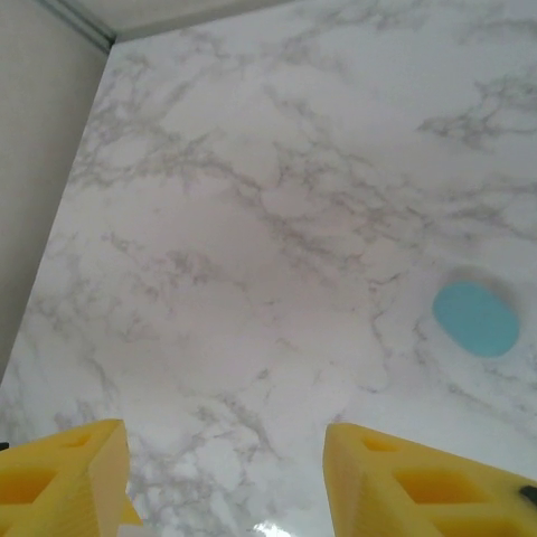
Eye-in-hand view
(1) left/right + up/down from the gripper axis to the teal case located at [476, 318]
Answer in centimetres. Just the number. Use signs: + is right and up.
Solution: [+17.9, -9.7]
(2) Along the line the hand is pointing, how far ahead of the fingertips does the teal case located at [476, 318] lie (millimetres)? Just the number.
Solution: 198
